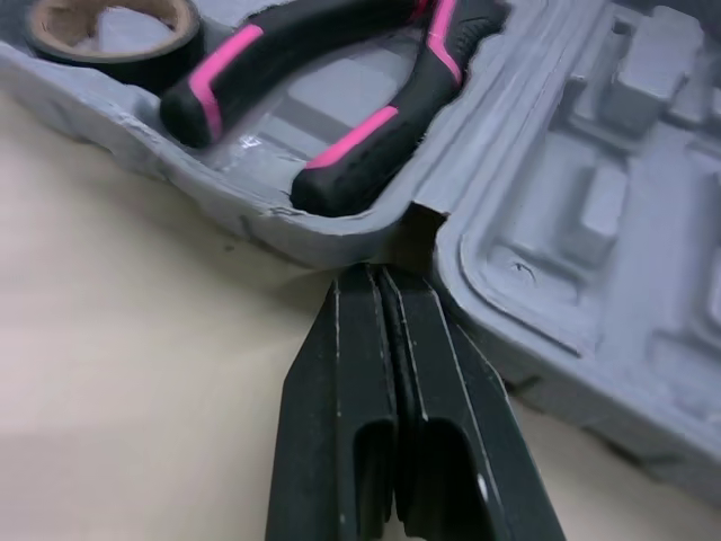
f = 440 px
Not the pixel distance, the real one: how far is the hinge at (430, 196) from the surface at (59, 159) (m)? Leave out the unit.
0.085
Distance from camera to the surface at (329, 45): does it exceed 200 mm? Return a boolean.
False
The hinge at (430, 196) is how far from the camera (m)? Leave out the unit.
0.084
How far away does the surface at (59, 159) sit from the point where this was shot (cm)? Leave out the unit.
10.0
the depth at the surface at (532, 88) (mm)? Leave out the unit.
107
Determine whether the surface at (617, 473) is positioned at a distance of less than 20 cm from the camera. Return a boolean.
True
